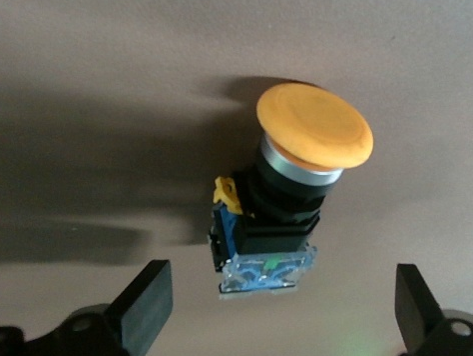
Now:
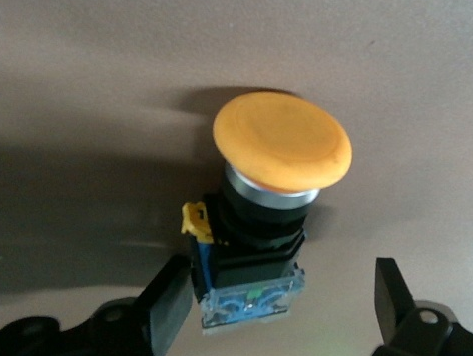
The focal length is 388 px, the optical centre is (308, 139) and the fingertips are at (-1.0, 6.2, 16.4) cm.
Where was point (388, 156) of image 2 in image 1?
[408, 141]
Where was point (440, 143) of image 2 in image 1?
[456, 129]
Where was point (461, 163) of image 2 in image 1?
out of view
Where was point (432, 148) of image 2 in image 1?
[449, 133]
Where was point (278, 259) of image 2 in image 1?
[298, 233]
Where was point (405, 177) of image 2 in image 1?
[423, 160]
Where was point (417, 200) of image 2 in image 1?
[434, 182]
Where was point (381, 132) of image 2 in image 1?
[401, 119]
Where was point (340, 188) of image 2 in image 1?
[362, 170]
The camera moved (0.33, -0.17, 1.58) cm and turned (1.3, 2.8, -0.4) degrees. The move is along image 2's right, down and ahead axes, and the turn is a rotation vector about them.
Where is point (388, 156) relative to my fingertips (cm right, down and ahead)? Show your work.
In image 1: (408, 141)
Lens distortion: small
Without the rotation = (408, 141) rotated by (-1.3, -2.8, 0.4) degrees = (388, 150)
Shift in y = 150 - 156 = -6 px, too small to triangulate
Depth ≈ 15.9 cm
Right of the camera = (x - centre x) × depth / focal length = (388 - 308) × 15.9 / 388 = 3.3 cm
Down from the camera = (y - centre y) × depth / focal length = (156 - 139) × 15.9 / 388 = 0.7 cm
Offset = (right, down, depth) - fingertips = (3.3, 0.7, 15.9) - (-1.0, 6.2, 16.4) = (4.3, -5.5, -0.5) cm
Would the fingertips close on that exact spot? no
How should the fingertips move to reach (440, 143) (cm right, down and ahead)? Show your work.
In image 1: (456, 129)
Lens distortion: small
Without the rotation = (456, 129) rotated by (-1.3, -2.8, 0.4) degrees = (435, 139)
Shift in x = 435 - 440 = -5 px, too small to triangulate
Depth ≈ 16.6 cm
Right of the camera = (x - centre x) × depth / focal length = (440 - 308) × 16.6 / 388 = 5.6 cm
Down from the camera = (y - centre y) × depth / focal length = (143 - 139) × 16.6 / 388 = 0.2 cm
Offset = (right, down, depth) - fingertips = (5.6, 0.2, 16.6) - (-1.0, 6.2, 16.4) = (6.6, -6.0, 0.2) cm
Would the fingertips close on that exact spot? no
